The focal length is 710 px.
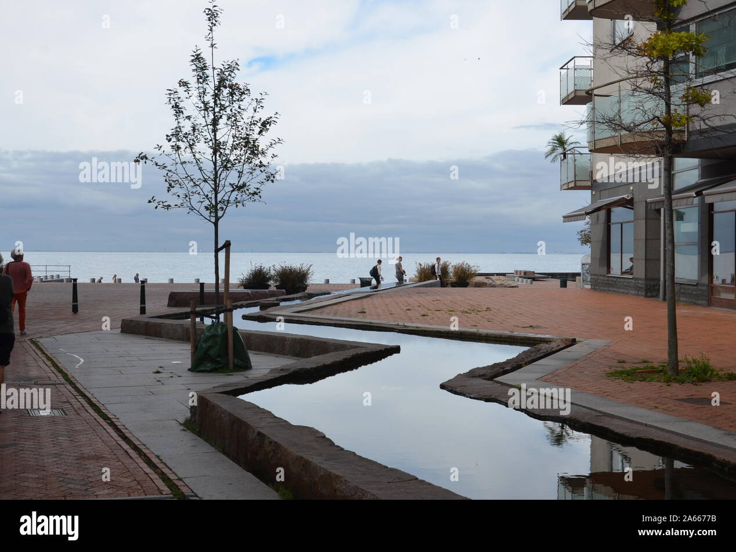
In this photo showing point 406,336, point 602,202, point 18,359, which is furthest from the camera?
point 602,202

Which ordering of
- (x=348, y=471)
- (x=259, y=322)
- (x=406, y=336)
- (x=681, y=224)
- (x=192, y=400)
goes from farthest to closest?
(x=681, y=224)
(x=259, y=322)
(x=406, y=336)
(x=192, y=400)
(x=348, y=471)

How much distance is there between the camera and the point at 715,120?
17.4 meters

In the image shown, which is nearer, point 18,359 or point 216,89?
point 18,359

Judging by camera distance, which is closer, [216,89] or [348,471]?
[348,471]

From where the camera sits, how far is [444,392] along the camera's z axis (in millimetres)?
8234

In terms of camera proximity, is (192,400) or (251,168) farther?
(251,168)

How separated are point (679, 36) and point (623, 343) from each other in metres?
5.16

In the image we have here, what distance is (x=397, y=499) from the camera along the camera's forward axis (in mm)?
3678

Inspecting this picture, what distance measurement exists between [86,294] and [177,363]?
21.6 m

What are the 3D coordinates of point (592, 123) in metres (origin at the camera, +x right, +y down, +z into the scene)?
(6.99, -4.74, 22.14)

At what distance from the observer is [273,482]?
190 inches

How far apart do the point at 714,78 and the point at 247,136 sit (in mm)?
11768

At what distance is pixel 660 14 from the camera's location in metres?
9.06

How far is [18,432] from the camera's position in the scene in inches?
244

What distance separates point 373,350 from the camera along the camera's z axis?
10.6 metres

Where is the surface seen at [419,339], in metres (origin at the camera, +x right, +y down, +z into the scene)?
(0.95, 1.18, 13.17)

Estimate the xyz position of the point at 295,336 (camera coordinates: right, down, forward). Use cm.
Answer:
(-117, 99, 1151)

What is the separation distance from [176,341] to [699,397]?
9.64 meters

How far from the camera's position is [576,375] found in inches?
353

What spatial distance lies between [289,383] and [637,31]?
20186mm

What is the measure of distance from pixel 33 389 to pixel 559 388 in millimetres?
6002

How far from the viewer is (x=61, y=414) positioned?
6.99 metres
